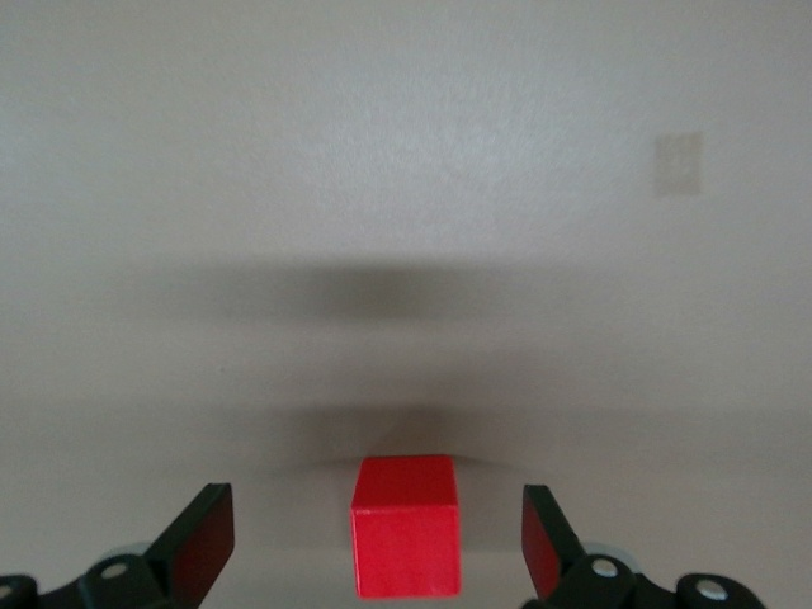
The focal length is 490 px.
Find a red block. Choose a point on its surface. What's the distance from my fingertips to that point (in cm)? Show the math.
Where the fingertips would meet: at (379, 495), depth ≈ 16.4 cm
Red block: at (404, 513), depth ≈ 21.8 cm
Ahead = object depth − fingertip depth = 21.8 − 16.4 = 5.4 cm
Right of the fingertips ≈ 0.8 cm
Down from the fingertips ≈ 2.8 cm
Total distance = √(ahead² + right² + down²) = √(5.4² + 0.8² + 2.8²) = 6.1 cm
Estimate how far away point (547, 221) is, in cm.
24.0
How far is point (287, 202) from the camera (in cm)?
24.1
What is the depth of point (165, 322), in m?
0.25
